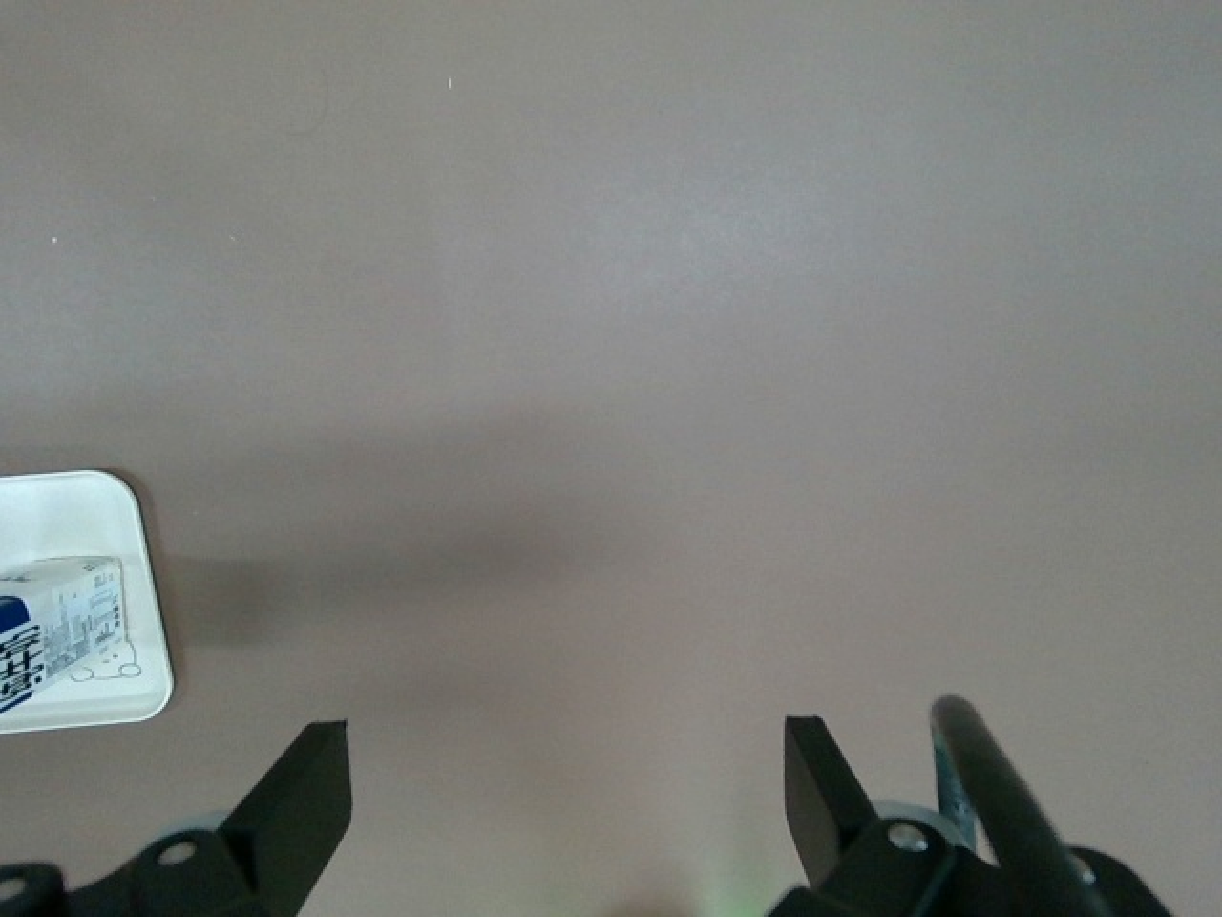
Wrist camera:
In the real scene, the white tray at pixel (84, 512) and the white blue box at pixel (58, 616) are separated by 0.099 m, point to point.
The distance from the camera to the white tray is 0.595 m.
